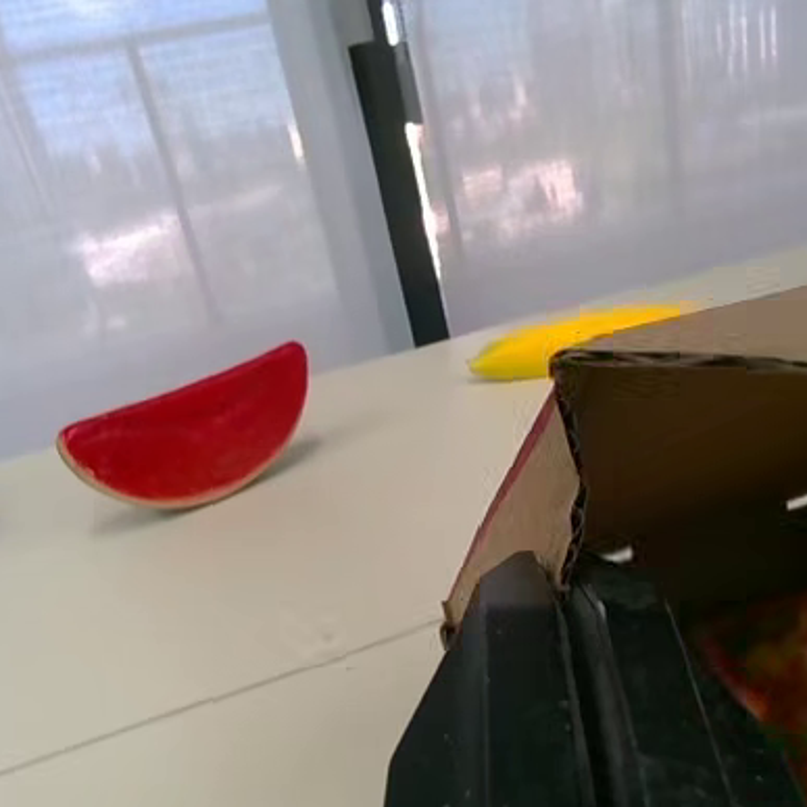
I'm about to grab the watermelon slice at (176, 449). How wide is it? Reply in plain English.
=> Edge to edge, the watermelon slice at (176, 449) spans 61 millimeters.
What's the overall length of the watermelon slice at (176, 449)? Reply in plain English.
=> In the real world, the longest dimension of the watermelon slice at (176, 449) is about 122 millimeters.
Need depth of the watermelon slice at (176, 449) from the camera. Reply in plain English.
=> From the viewpoint of this photo, the watermelon slice at (176, 449) is 426 millimeters away.
